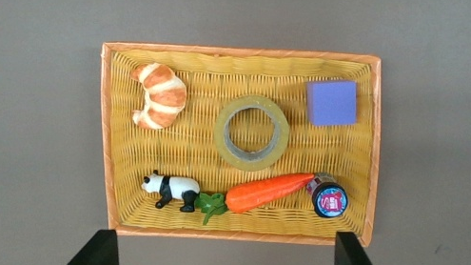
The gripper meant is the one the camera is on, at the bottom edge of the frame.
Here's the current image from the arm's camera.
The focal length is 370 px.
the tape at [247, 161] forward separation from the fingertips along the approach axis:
380 millimetres
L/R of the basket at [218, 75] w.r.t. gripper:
Left
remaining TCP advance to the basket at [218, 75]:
426 millimetres
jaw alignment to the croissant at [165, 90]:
Left: 113 millimetres; up: 64 millimetres
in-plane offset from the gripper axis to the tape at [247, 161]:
Right: 7 millimetres; down: 42 millimetres
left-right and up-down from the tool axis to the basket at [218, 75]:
Left: 39 millimetres; up: 85 millimetres
